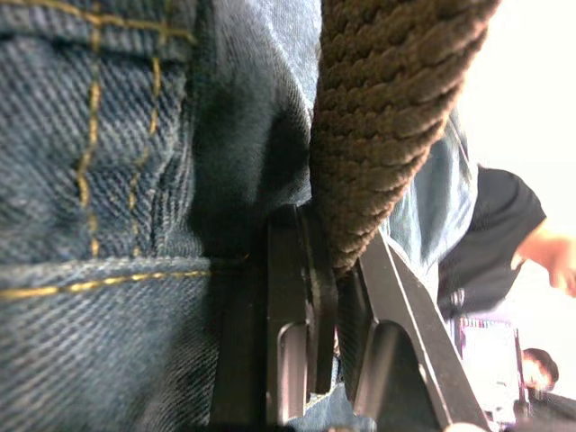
> What is the Euclidean distance between the braided belt at [386, 118] and the point at [248, 315]?
Options: 0.023 m | 0.039 m | 0.014 m
0.039 m
> Estimate depth: the point at [148, 384].
Options: 0.068 m | 0.043 m
0.068 m
> Work out how far the braided belt at [386, 118] is from the camera's viewpoint.
Options: 0.025 m | 0.053 m | 0.012 m
0.053 m
